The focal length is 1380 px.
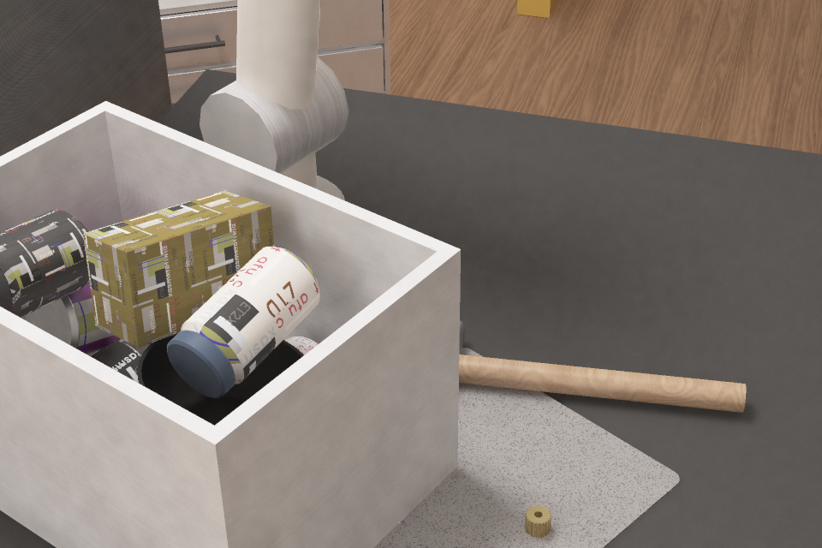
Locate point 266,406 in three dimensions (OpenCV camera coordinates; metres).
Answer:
(-0.092, 0.084, 0.878)

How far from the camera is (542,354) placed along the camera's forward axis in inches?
49.70

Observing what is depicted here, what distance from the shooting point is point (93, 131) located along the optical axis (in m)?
1.185

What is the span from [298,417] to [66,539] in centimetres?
26.0

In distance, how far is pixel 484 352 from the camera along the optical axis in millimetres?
1266

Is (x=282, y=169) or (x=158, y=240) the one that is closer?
(x=158, y=240)

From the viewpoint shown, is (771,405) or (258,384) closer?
(258,384)

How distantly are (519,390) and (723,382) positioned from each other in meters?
0.177

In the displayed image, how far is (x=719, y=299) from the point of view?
1328 mm

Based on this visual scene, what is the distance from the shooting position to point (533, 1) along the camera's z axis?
389.9 centimetres

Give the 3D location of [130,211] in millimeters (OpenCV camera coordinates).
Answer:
(-252, -56, 1239)

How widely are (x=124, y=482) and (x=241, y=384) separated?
13.9 centimetres

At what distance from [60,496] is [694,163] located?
0.819 m

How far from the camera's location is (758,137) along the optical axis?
3373 millimetres

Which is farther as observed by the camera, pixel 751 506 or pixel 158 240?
pixel 751 506

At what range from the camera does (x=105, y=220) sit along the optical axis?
1.236m

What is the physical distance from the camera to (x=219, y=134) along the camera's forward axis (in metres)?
1.330
